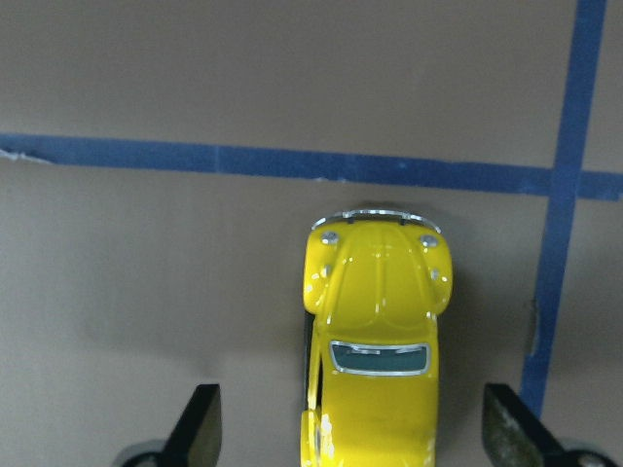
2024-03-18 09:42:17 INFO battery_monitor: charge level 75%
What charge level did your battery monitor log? The battery monitor logged a charge level of 75%.
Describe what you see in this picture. A yellow toy car sits on a grey-brown surface marked with crossing blue lines, with dark gripper fingers at the bottom on either side of it.
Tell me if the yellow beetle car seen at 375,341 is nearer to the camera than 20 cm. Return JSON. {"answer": true}
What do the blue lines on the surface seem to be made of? Adhesive tape
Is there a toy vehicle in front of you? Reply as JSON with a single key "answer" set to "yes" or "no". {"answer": "yes"}
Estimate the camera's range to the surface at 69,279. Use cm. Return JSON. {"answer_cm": 16.4}
